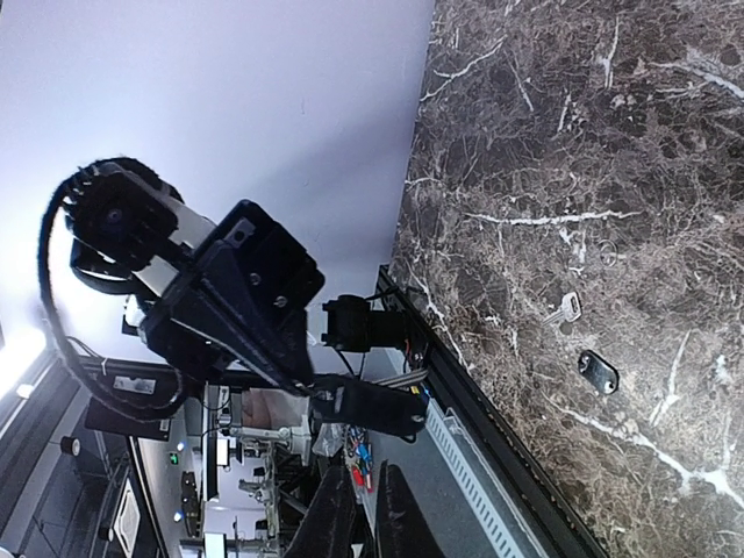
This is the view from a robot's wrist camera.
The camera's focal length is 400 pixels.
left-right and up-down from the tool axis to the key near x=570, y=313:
18 centimetres to the right, 7 centimetres down
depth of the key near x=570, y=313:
31 centimetres
